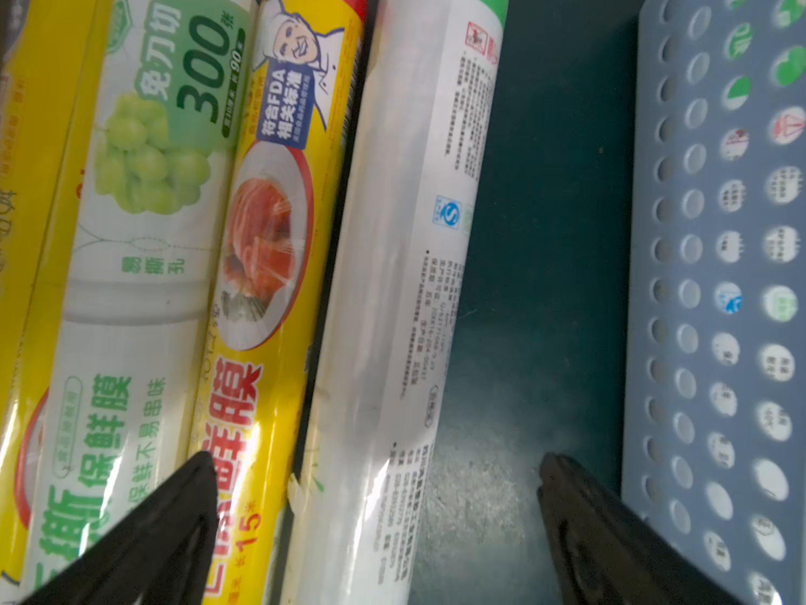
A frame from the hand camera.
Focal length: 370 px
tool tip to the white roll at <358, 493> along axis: 14 mm.
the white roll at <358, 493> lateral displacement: 8 mm to the left.
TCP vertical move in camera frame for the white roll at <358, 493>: Down.
